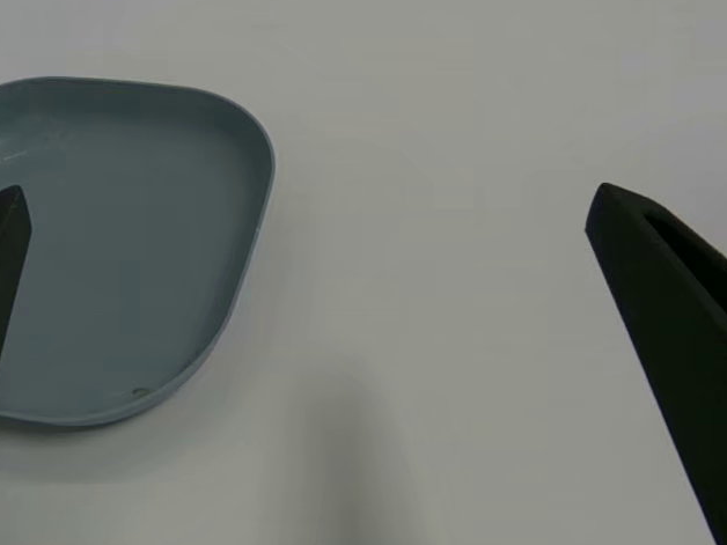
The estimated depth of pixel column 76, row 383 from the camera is 0.202 metres.
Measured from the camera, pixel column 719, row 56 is 0.303 metres away.
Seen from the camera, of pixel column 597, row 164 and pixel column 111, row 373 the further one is pixel column 597, row 164.
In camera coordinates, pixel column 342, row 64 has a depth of 0.299 metres.
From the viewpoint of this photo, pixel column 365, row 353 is 0.213 metres away.
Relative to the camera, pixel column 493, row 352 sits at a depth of 0.215 metres.
